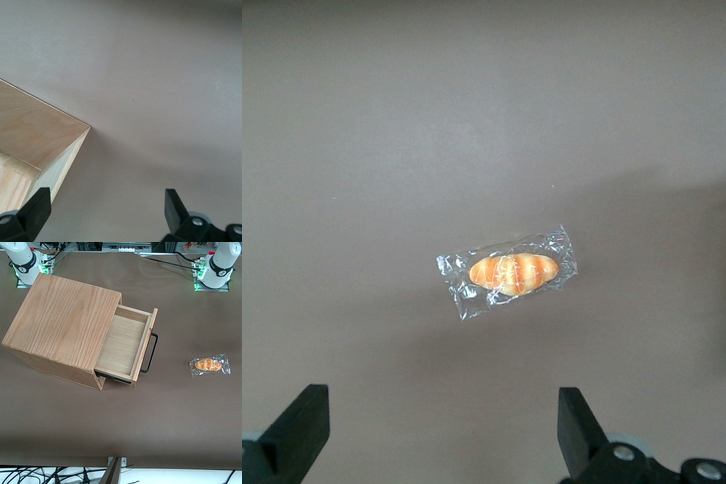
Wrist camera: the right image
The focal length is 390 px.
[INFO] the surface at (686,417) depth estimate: 25.9 inches
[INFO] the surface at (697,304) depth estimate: 25.3 inches
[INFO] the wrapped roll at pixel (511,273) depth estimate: 23.4 inches
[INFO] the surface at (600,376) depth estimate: 25.4 inches
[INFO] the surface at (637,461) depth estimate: 3.9 inches
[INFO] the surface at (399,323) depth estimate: 24.5 inches
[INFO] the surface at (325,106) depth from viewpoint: 23.2 inches
